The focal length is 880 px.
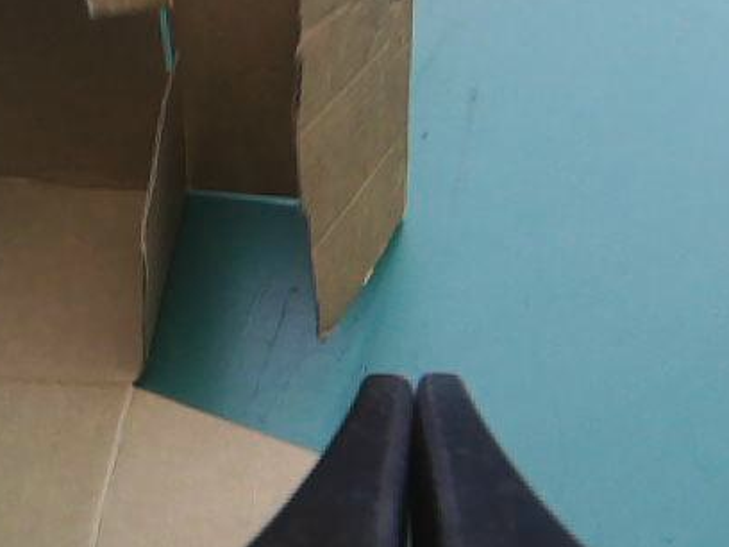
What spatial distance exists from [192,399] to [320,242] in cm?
8.7

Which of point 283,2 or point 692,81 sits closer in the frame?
point 283,2

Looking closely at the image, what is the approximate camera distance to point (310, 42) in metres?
0.264

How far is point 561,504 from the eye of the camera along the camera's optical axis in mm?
337

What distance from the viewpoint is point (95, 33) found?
1.134 ft

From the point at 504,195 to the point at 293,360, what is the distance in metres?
0.130

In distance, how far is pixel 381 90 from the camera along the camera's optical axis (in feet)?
1.063

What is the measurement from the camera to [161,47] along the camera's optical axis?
348mm

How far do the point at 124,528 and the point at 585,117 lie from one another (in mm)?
288

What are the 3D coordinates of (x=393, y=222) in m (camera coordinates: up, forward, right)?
(0.023, 0.396, 0.013)

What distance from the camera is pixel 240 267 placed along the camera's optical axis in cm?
39.3

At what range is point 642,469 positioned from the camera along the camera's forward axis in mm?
345

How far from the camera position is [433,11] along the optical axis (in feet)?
1.604

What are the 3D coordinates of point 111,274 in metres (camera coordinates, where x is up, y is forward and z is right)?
(0.000, 0.387, -0.109)

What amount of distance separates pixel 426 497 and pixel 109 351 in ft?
0.959

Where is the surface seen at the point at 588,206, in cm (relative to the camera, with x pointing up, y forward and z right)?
(3.2, 41.5, 10.7)

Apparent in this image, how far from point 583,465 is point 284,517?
0.920 ft

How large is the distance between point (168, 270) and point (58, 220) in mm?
58

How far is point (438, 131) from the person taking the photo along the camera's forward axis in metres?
0.441
